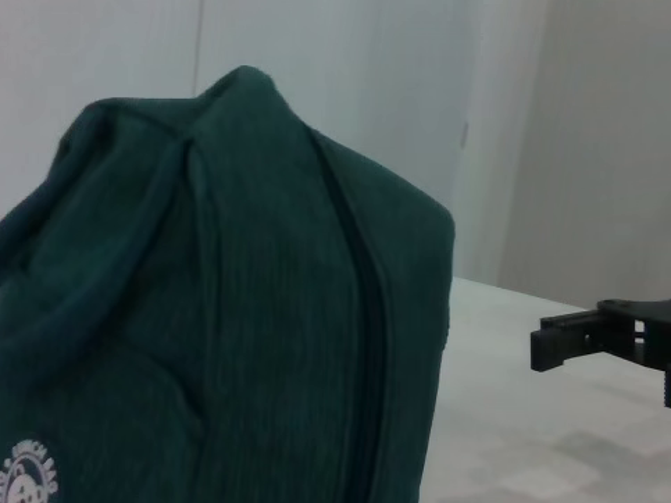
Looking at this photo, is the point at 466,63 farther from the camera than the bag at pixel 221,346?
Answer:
Yes.
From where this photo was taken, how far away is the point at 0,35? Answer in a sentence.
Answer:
I'd say 21.1 inches.
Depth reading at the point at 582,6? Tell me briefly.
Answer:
Depth: 57.3 inches.
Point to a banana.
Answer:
This photo doesn't show any banana.
